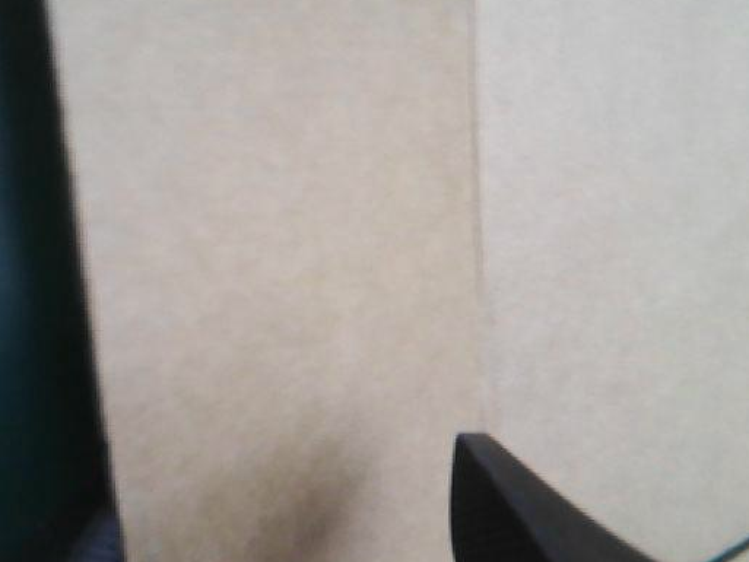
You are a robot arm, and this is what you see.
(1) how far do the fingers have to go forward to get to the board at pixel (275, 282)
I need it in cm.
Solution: 0.8
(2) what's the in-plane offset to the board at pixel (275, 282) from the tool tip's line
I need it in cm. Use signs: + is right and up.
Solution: [-0.5, 3.4]
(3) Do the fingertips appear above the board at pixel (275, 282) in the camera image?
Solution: no
